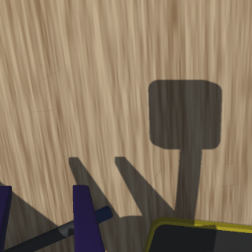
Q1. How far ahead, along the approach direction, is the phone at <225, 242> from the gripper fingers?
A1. 11.8 centimeters.

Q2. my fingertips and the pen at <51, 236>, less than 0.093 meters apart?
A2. No.

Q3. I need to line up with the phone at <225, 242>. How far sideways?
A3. 14.3 centimeters right.

